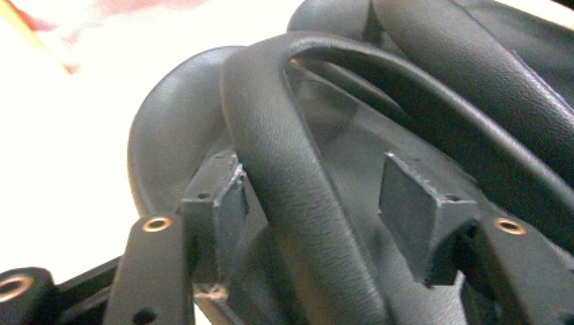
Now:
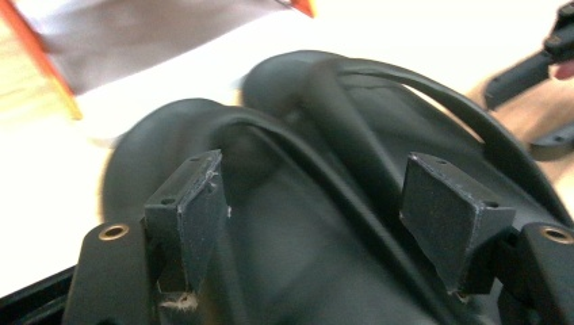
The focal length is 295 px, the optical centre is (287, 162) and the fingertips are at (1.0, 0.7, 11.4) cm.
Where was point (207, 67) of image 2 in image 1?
[225, 20]
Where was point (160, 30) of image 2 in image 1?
out of view
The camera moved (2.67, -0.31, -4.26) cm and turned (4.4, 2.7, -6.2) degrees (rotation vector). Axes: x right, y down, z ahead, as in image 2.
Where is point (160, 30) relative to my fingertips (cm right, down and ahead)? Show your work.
Same point in image 1: out of view, so can't triangulate
Depth ≈ 29.2 cm
Right of the camera ≈ -12.7 cm
Down from the camera ≈ -13.2 cm
From the fingertips = (right, down, depth) − fingertips = (-12.7, -13.2, 29.2) − (1.0, 0.7, 11.4) = (-13.7, -13.9, 17.8) cm
Would the fingertips close on that exact spot? no
